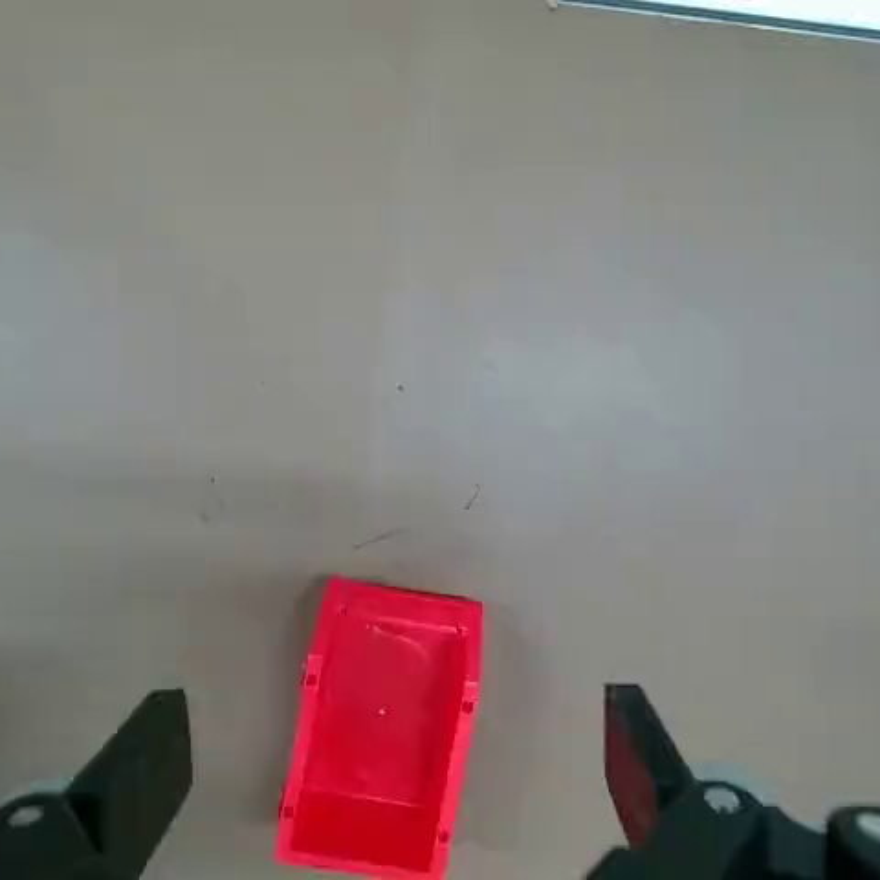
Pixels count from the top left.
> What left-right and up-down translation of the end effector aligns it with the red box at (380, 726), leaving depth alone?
left by 1.5 in, then down by 7.8 in
